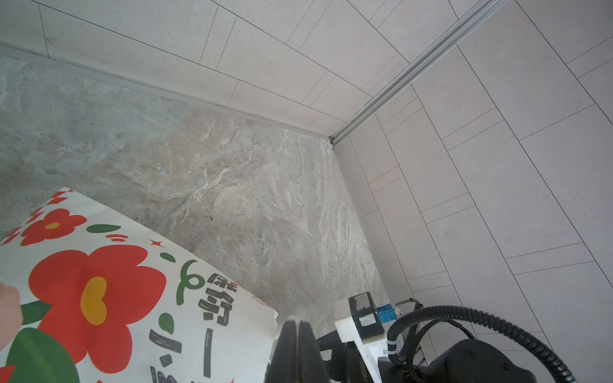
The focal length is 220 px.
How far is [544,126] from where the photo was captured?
1.843ft

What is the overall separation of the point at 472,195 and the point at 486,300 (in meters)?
0.270

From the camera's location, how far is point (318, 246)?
0.587 metres

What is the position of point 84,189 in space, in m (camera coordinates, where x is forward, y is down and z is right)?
(0.310, -0.003, -0.337)

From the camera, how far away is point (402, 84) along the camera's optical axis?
771mm

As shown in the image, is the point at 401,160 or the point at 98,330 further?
the point at 401,160

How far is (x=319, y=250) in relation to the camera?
0.582 metres

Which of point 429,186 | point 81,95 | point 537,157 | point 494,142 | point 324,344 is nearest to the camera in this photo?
point 324,344

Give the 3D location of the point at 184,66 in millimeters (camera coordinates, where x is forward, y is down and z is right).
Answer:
(474, -252, -267)

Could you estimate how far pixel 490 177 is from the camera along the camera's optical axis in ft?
2.038

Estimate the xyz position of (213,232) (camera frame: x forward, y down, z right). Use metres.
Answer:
(0.414, 0.075, -0.184)

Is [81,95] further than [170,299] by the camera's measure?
Yes

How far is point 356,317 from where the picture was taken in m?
0.235

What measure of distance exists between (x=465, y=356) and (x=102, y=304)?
1.048 feet

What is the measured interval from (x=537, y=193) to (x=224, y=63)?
2.598 ft

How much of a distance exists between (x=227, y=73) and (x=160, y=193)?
309 millimetres

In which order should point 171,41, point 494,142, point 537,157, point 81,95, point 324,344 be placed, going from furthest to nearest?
point 494,142, point 537,157, point 171,41, point 81,95, point 324,344

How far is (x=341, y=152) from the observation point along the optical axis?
96.2cm

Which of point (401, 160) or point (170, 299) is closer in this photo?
point (170, 299)

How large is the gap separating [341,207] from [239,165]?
363mm

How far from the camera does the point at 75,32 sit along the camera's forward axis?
0.363 m

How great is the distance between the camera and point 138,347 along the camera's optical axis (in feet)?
0.423

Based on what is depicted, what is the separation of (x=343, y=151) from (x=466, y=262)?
553 millimetres
